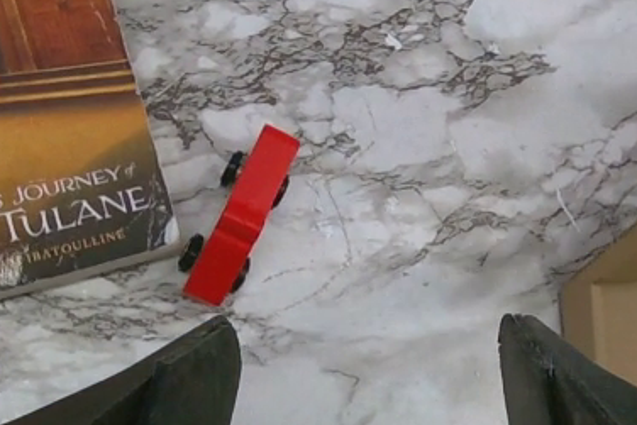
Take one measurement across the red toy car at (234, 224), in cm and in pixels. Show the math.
Physical span ~ 7.1 cm
Opposite edges: (197, 299), (281, 131)
Span in pixels = sqrt((281 - 197)**2 + (299 - 131)**2) = 188 px
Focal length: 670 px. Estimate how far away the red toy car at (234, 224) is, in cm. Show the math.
Depth = focal length * physical span / span in pixels = 670 * 7.1 / 188 = 25.3 cm
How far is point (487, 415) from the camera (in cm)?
30.8
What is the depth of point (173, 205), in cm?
27.0
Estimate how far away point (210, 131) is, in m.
0.279
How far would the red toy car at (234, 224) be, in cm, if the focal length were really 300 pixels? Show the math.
Depth = focal length * physical span / span in pixels = 300 * 7.1 / 188 = 11.3 cm
